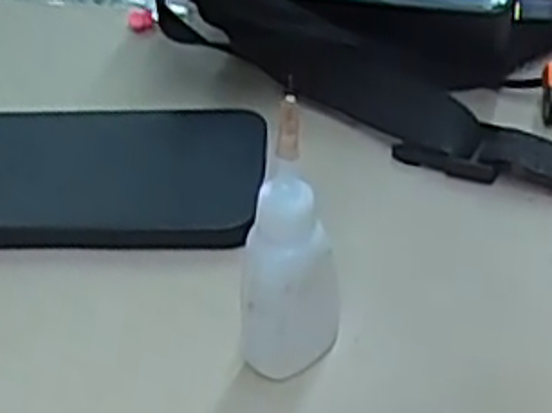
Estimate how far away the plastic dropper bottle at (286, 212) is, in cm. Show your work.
Edge pixels: (290, 79), (290, 378)
Physical size ≈ 8.9 cm
Size in pixels = 378 - 79 = 299 px
Focal length ≈ 1040 px
Distance from the camera = focal length * physical size / size in pixels = 1040 * 8.9 / 299 = 31.0 cm
